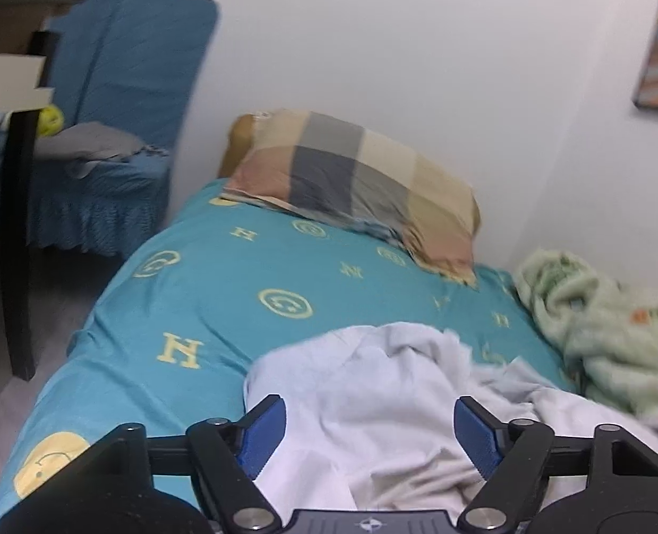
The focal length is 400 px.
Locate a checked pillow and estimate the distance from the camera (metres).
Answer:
(355, 188), 0.978 metres

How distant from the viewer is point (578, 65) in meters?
1.085

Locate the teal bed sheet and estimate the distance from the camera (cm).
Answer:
(239, 282), 53.3 cm

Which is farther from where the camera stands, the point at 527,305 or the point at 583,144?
the point at 583,144

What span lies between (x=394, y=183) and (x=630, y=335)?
0.680 metres

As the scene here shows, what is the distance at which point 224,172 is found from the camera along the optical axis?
1.126m

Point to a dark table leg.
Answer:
[16,235]

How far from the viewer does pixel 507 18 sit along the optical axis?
104.3 cm

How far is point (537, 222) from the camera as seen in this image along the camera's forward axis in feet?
4.212

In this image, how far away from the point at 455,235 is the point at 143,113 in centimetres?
102.3

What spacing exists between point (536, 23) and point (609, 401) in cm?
123.2

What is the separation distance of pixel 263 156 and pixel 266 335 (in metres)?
0.657

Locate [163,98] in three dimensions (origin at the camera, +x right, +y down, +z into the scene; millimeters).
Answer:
(-537, -545, 1111)

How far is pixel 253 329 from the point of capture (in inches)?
17.33

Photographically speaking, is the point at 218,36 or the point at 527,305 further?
the point at 218,36

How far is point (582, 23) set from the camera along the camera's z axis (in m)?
1.024

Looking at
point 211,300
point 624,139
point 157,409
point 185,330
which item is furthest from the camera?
point 624,139

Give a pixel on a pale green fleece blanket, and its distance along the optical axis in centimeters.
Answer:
(626,337), 51.5 centimeters

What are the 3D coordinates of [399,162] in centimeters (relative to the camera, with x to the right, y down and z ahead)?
(18.6, -28.6, 104.5)

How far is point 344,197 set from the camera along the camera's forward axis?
3.164 ft

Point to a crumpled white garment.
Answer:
[393,396]

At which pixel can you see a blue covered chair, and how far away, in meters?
[138,71], 1.051 meters

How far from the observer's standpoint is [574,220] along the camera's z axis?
1.104 metres
